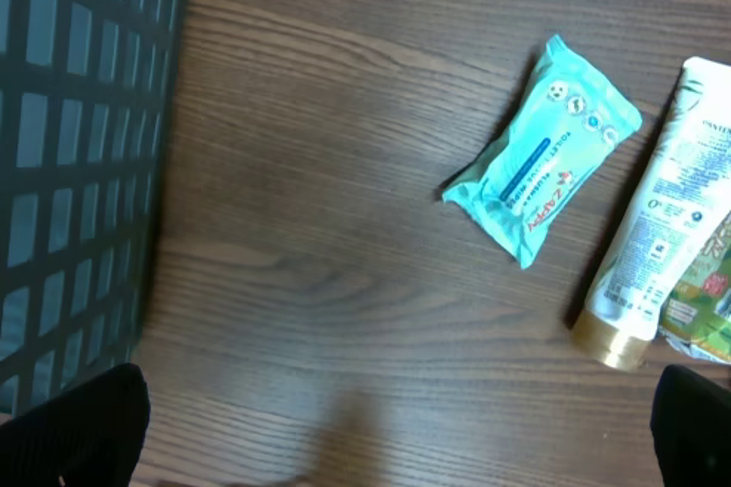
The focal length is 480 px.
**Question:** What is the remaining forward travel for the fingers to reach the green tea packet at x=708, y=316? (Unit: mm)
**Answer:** 176 mm in the pointing direction.

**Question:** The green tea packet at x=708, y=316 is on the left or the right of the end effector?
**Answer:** Right for the green tea packet at x=708, y=316.

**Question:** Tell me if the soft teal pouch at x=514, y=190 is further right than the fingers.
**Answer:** Yes.

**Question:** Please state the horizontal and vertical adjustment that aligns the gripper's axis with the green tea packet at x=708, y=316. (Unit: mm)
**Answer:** The gripper should go 201 mm to the right and 115 mm down.

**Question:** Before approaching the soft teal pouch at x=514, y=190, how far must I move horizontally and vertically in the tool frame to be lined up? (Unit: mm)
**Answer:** To line the gripper up with the soft teal pouch at x=514, y=190 in its own frame, it should move 78 mm to the right and 46 mm down.

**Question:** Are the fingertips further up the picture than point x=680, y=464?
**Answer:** Yes.

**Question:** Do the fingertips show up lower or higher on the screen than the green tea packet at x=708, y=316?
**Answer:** The fingertips are lower in the photo.

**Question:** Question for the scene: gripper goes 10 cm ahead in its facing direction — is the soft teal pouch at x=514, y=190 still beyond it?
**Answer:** Yes.

